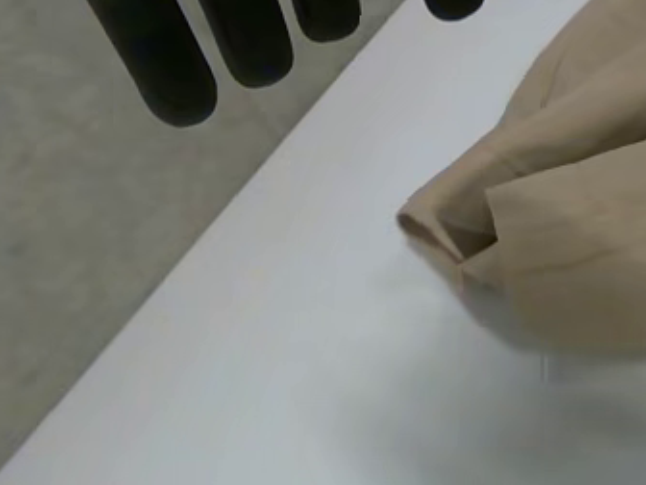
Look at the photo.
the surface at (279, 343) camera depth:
0.422 m
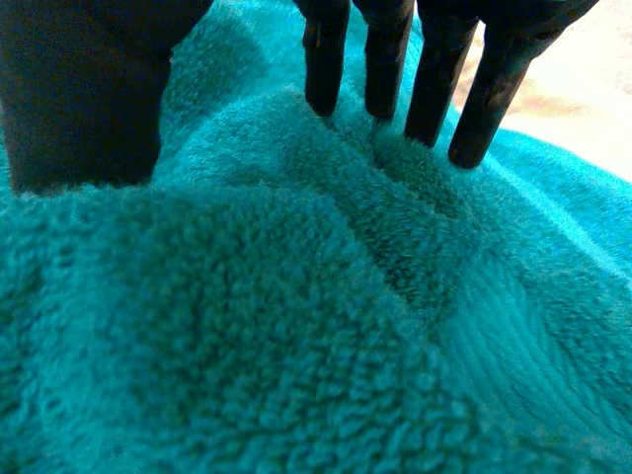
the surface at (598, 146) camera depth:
0.352 m
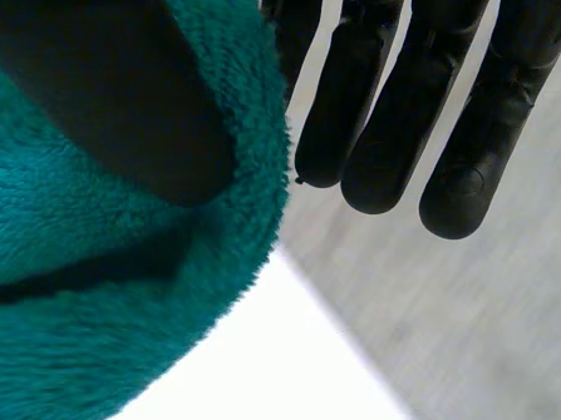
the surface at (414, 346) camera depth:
0.682 m
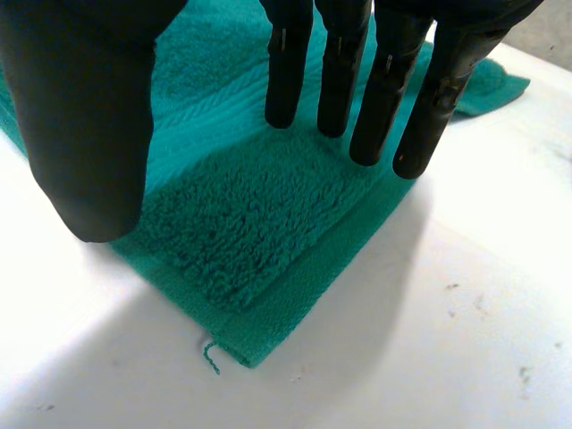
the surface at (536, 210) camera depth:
0.191 m
